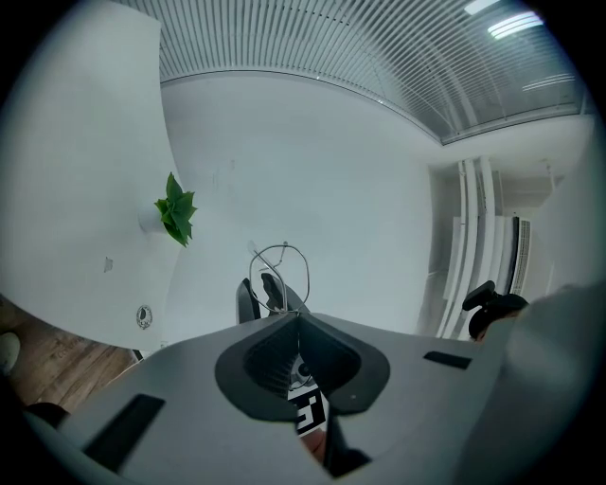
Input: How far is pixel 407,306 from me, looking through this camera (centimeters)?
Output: 96.8 cm from the camera.
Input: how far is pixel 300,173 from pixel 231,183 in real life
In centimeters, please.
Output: That's roughly 31.8 cm.
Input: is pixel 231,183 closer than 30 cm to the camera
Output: no
